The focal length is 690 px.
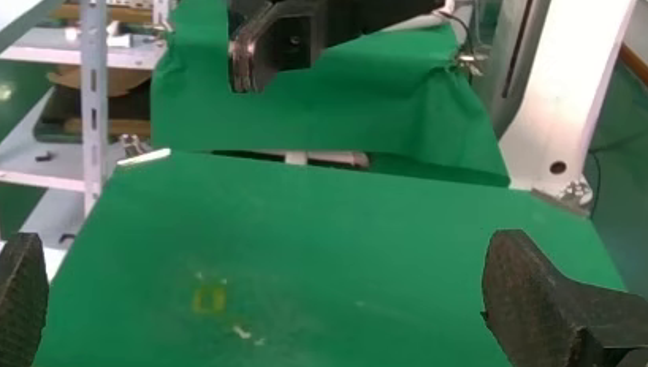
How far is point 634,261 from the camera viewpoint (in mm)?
2402

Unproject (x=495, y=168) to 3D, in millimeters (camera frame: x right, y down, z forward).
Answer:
(327, -28, 1423)

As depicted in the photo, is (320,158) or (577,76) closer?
(320,158)

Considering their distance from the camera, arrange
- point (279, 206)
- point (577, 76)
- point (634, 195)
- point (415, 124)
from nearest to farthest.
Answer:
1. point (279, 206)
2. point (415, 124)
3. point (577, 76)
4. point (634, 195)

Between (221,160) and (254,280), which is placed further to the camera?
(221,160)

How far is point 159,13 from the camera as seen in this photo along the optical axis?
56.09 inches

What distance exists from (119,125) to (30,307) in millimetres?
1579

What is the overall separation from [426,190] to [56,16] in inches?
45.99

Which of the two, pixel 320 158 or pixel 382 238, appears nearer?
pixel 382 238

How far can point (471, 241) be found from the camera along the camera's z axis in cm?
83.7

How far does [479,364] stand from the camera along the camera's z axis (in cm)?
66.6

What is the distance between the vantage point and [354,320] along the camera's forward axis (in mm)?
693

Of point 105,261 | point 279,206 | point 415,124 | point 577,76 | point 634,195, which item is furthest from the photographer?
point 634,195

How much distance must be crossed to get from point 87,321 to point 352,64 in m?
0.896

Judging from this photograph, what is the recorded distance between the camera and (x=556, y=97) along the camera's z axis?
1.953 m

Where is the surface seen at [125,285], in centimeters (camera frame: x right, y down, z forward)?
(-20.4, 10.5, 68.5)

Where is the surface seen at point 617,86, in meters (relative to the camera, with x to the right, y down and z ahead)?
(1.425, -0.478, 3.686)

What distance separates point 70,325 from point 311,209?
13.07 inches

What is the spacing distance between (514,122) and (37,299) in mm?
1967

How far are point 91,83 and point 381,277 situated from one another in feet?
1.315

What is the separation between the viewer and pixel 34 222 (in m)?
1.959

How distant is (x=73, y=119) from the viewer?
6.336 feet

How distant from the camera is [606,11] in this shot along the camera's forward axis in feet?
6.003
